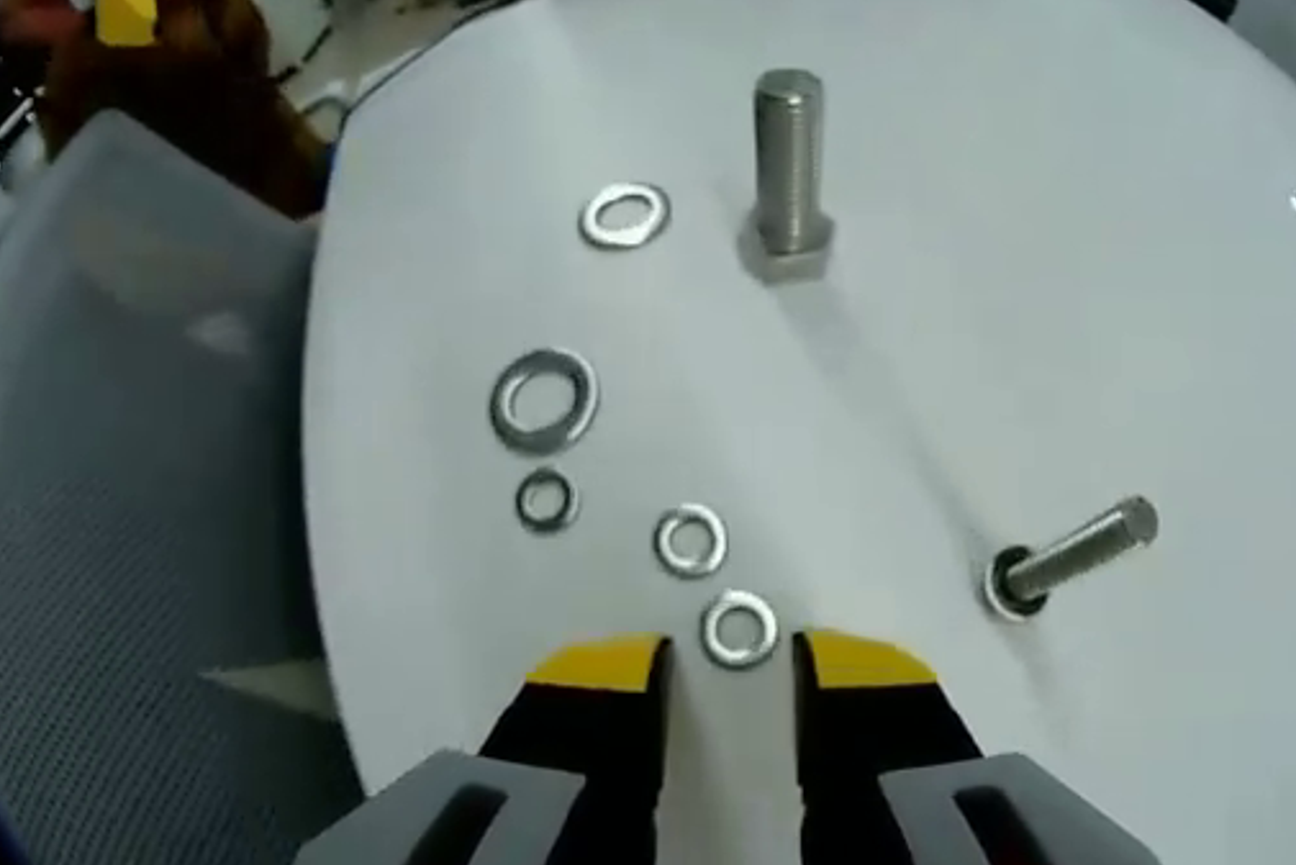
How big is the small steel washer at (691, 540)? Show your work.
True size ≈ 2.0 cm
Endpoints: (691, 504), (691, 578)
Apparent size = 578 - 504 = 74 px
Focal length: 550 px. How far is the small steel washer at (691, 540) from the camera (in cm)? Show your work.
Depth = focal length · true size / apparent size = 550 · 2.0 / 74 = 14.9 cm
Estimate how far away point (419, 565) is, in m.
0.14
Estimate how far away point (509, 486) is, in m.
0.15
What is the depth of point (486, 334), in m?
0.18
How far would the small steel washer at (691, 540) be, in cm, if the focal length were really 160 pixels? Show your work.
Depth = focal length · true size / apparent size = 160 · 2.0 / 74 = 4.3 cm
